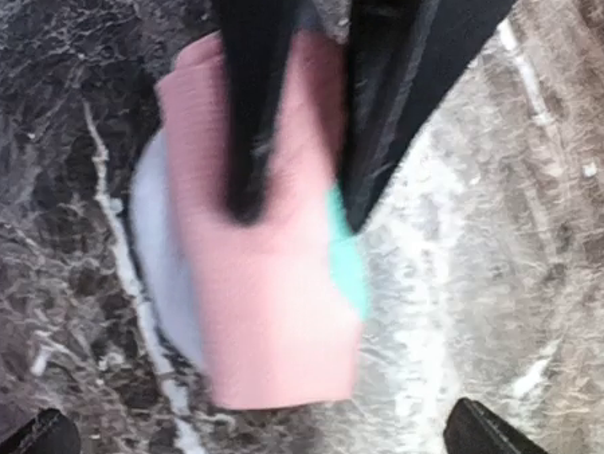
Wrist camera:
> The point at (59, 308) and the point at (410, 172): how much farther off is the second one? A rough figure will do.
25 mm
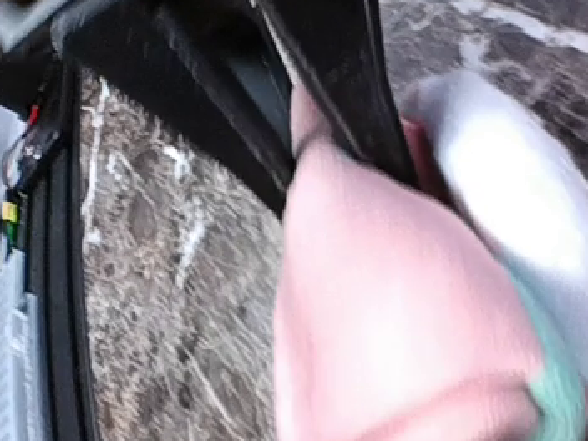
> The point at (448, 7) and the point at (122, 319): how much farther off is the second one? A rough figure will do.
71 mm
